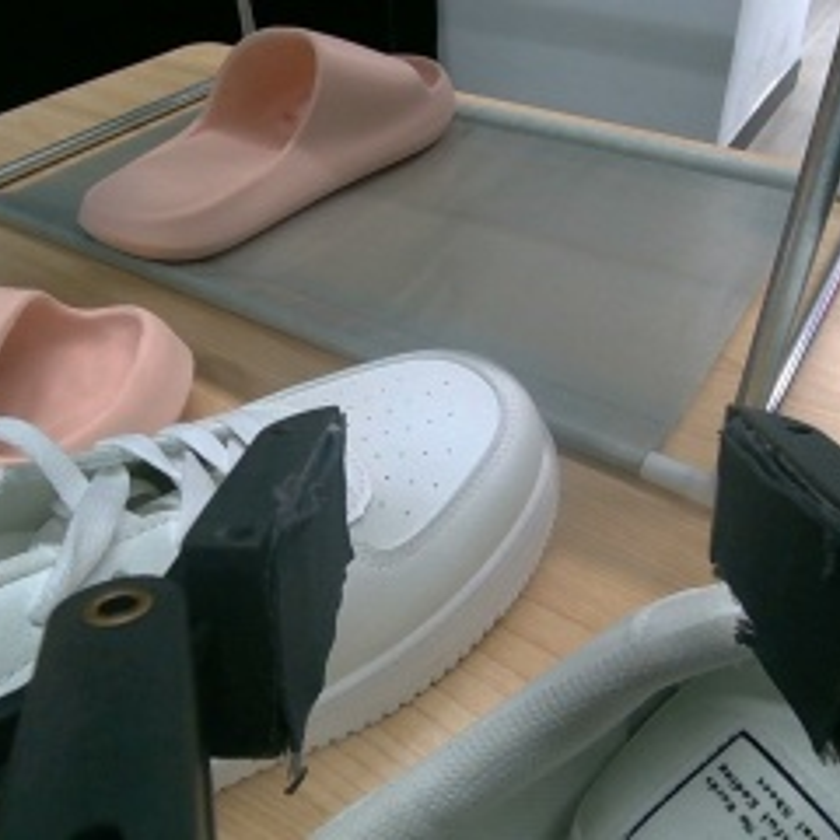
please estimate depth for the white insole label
140 mm
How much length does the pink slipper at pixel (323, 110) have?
211 mm
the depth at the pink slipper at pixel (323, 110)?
415 mm
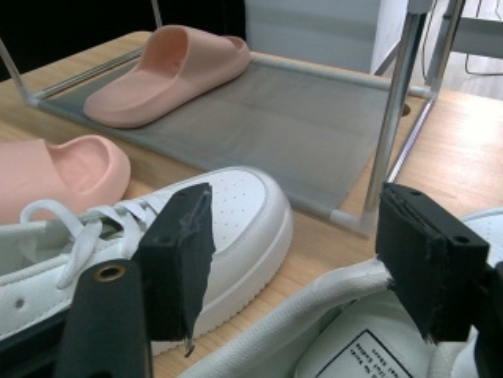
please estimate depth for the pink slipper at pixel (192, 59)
425 mm
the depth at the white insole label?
145 mm
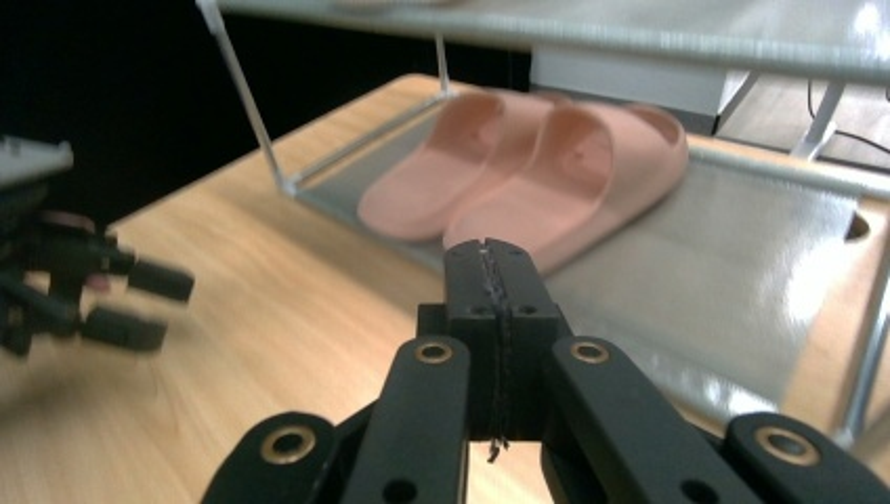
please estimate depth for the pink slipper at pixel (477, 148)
428 mm
